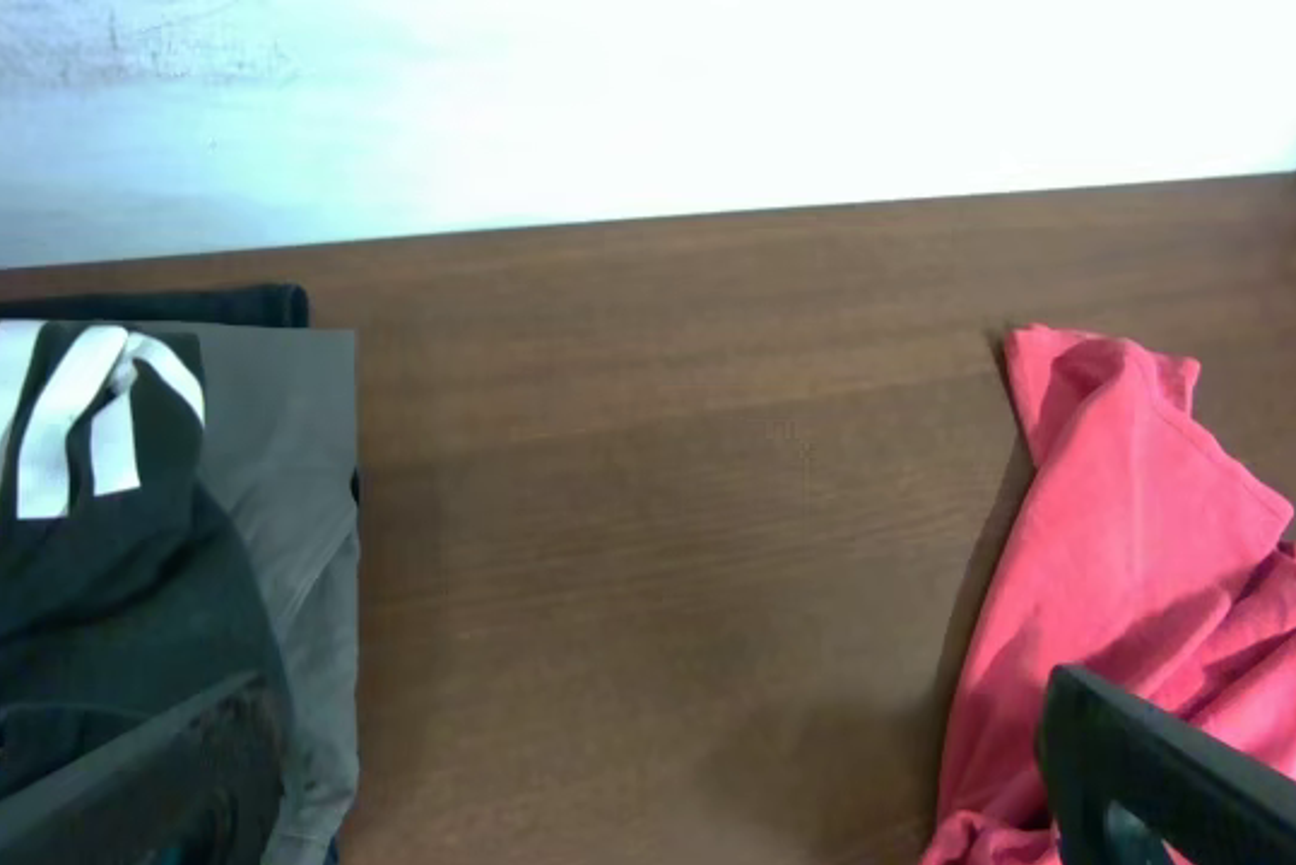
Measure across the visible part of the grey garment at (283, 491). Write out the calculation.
Real size ≈ 21.0 cm
Edge pixels: (247, 327), (352, 798)
Apparent size = √((352 − 247)² + (798 − 327)²) = 483 px
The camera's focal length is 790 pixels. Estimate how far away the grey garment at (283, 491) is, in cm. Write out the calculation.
Distance from the camera = focal length × real size ÷ apparent size = 790 × 21.0 ÷ 483 = 34.3 cm
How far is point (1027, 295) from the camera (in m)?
0.553
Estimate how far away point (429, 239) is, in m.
0.482
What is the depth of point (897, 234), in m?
0.555
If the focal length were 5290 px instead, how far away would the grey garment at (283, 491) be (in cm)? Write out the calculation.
Distance from the camera = focal length × real size ÷ apparent size = 5290 × 21.0 ÷ 483 = 230.0 cm
